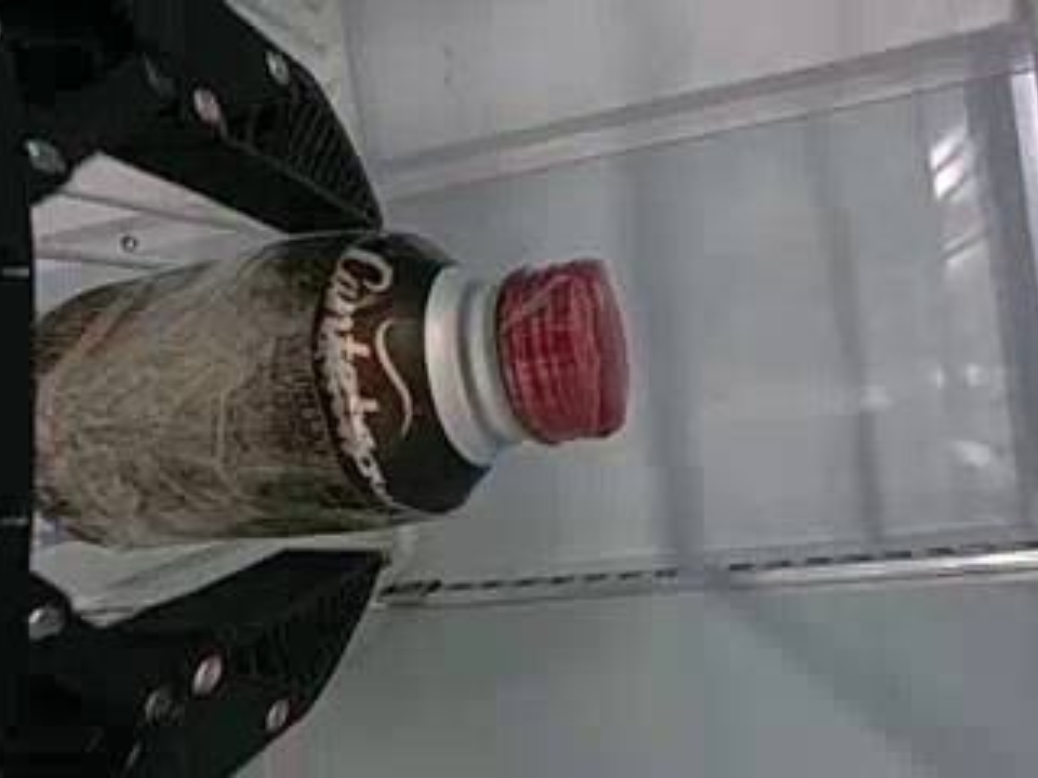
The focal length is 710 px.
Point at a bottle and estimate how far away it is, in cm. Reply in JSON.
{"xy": [290, 390], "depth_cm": 14.2}
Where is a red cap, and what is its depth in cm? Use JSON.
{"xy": [562, 341], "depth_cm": 14.2}
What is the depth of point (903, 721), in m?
0.15
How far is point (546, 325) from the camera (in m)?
0.14
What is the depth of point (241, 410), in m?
0.14
